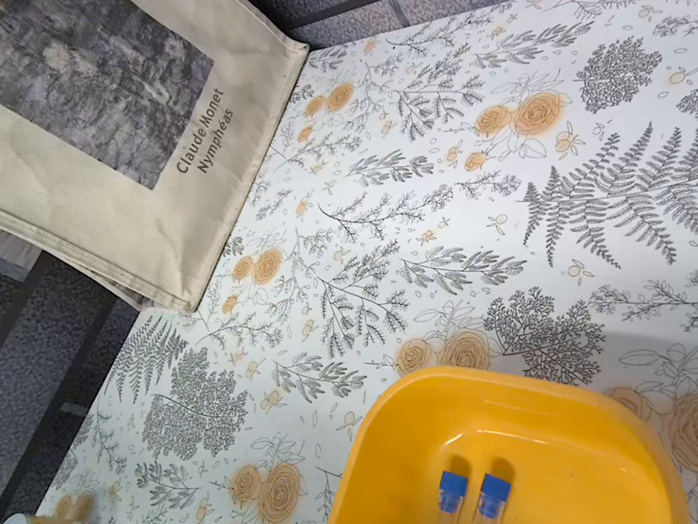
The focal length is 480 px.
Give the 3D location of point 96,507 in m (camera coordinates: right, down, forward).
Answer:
(-0.248, 0.231, 0.498)

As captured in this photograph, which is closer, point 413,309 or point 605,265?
point 605,265

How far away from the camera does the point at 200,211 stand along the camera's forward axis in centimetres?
57.2

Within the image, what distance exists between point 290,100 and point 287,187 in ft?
0.465

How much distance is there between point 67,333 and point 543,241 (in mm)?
596

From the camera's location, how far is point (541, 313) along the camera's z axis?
292 millimetres

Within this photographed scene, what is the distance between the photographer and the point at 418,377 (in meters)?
0.248

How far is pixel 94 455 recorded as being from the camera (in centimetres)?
54.5

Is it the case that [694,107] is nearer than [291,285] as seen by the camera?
Yes

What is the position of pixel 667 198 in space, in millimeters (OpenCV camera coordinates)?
(197, -36, 274)

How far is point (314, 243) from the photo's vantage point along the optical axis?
0.477 metres

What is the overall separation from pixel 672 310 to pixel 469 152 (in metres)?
0.207

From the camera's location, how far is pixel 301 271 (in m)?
0.469

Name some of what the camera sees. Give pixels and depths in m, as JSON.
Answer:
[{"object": "yellow tray", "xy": [617, 516], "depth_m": 0.210}, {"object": "worktop", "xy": [617, 219], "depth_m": 0.288}]

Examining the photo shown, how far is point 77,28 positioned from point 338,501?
0.497 metres

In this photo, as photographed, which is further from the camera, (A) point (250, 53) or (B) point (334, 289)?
(A) point (250, 53)

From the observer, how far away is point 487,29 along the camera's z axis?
459 mm

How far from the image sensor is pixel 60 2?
0.523 metres
